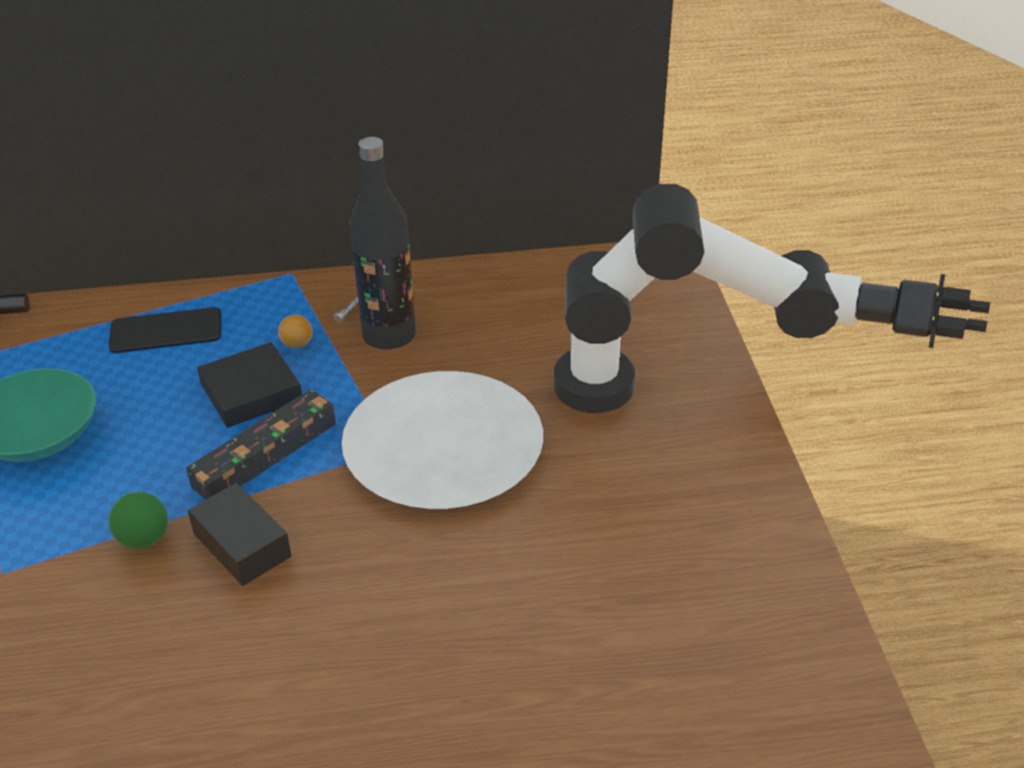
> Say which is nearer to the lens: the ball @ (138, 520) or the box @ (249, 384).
It looks like the ball is nearer.
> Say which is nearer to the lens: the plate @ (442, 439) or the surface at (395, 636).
It looks like the surface at (395, 636) is nearer.
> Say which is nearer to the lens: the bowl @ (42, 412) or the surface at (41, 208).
It looks like the bowl @ (42, 412) is nearer.
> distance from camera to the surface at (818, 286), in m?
The camera is 1.6 m from the surface at (818, 286).
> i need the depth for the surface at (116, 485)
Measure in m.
Somewhere near 1.5 m.
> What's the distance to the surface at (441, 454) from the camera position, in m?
Estimated at 1.5 m.
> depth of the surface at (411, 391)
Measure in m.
About 1.6 m from the camera.
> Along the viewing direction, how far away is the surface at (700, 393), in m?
1.6 m.
